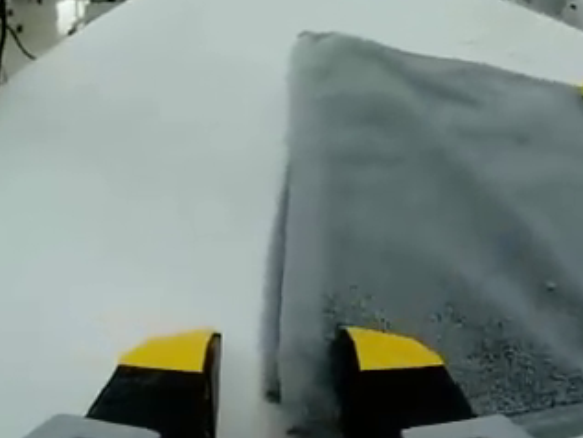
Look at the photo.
How far off is point 300,411 from point 418,221? Report lengths in meters. Tell me briefly. Answer: I'd say 0.108 metres.
How far off is point 431,293 from point 560,205? Report lengths in meters. Tell me briefly. Answer: I'd say 0.135 metres.
How far off is point 556,300 from point 473,57? Report lengths in meters. Tell me briefly. Answer: I'd say 0.342 metres.
How far away does point 300,411 sit from the point where this was shot? Report lengths in meters. Tell me briefly. Answer: Approximately 0.120 metres.
Which of these is closer to the viewer: point 418,221 or point 445,109? Tell me briefly. Answer: Point 418,221 is closest.
Give me the range from the camera to point 473,57. Report lengths in meters. Tell me briefly. Answer: Looks like 0.396 metres.
Give the depth of point 560,205 relative to the camera. Report lengths in meters. Tell me briefly. Answer: It's 0.212 metres away.
What is the distance between the camera and point 431,293? Report lengths in meters. Tell me briefly. Answer: 0.155 metres or so.
